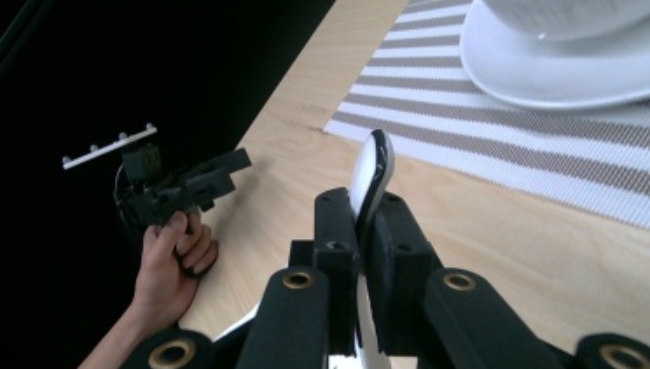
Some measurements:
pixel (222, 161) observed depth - 43.1 centimeters
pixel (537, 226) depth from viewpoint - 19.6 centimeters
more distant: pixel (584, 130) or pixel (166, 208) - Pixel (166, 208)
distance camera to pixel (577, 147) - 20.1 centimeters
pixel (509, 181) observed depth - 22.0 centimeters
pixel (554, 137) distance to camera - 21.4 centimeters
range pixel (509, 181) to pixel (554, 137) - 3.3 centimeters
